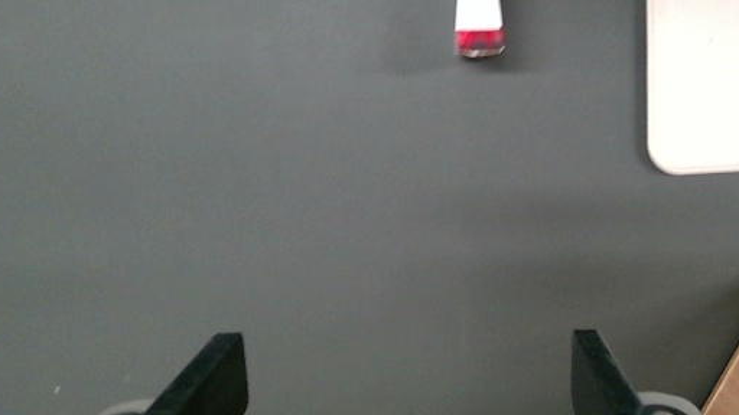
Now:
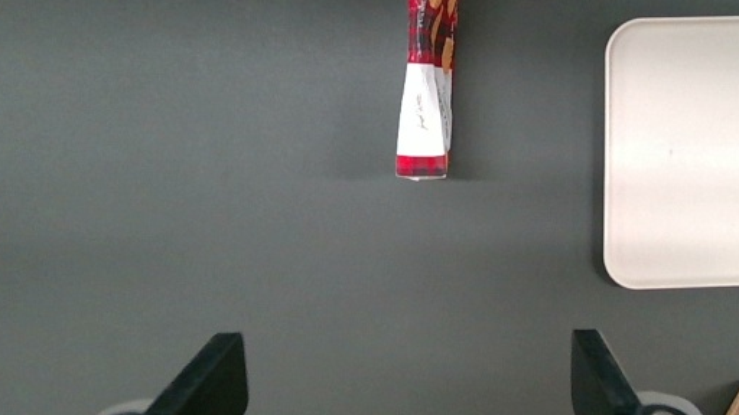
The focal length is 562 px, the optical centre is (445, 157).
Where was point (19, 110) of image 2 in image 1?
[88, 17]
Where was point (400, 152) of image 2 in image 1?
[459, 27]
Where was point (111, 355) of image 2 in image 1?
[180, 253]
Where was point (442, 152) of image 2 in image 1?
[499, 25]
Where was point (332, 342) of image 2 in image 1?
[389, 234]
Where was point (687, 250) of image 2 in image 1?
[728, 133]
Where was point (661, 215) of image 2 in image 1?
[703, 100]
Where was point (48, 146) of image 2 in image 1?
[116, 51]
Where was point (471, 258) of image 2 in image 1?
[520, 148]
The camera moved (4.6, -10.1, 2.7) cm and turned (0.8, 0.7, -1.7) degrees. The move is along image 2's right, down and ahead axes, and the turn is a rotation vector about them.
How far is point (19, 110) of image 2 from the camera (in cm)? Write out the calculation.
Match in image 1: (88, 17)
Lens distortion: small
With the camera's turn undone = (88, 17) rotated by (-0.8, -0.7, 1.7) degrees = (84, 14)
Shift in y = 14 - 110 = -96 px
Pixels from centre = 14 - 157 = -143 px
Depth = (focal length · move down - pixels from centre · move ahead) / shift = (562 · (-10.1) - (-143) · 2.7) / (-96) = (-5676.2 - (-386.1)) / (-96) = -5290.1 / (-96) = 55.1 cm
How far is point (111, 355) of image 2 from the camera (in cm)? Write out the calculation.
Match in image 1: (180, 253)
Lens distortion: small
With the camera's turn undone = (180, 253) rotated by (-0.8, -0.7, 1.7) degrees = (168, 254)
Shift in y = 254 - 355 = -101 px
Pixels from centre = 254 - 157 = 97 px
Depth = (focal length · move down - pixels from centre · move ahead) / shift = (562 · (-10.1) - 97 · 2.7) / (-101) = (-5676.2 - 261.9) / (-101) = -5938.1 / (-101) = 58.8 cm
